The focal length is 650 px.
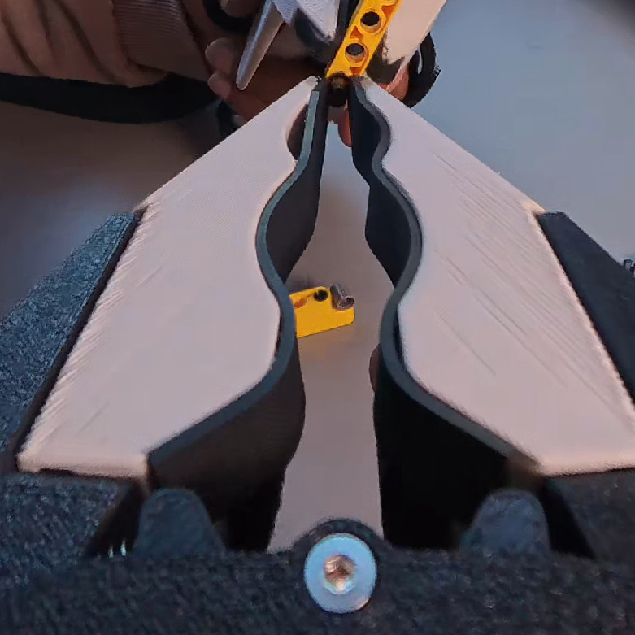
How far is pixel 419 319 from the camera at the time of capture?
81 millimetres

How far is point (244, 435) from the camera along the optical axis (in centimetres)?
7.4

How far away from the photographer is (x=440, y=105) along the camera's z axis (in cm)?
33.3

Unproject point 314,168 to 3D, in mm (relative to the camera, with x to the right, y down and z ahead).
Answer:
(0, -29, 122)

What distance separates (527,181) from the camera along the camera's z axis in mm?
289

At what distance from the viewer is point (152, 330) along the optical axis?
3.19 inches

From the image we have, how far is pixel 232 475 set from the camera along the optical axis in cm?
7.6

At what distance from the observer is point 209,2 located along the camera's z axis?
26.5 centimetres

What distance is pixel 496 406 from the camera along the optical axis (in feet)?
0.238

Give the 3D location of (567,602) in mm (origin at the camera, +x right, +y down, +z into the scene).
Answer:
(19, 20, 56)

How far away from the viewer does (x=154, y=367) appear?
0.077 m
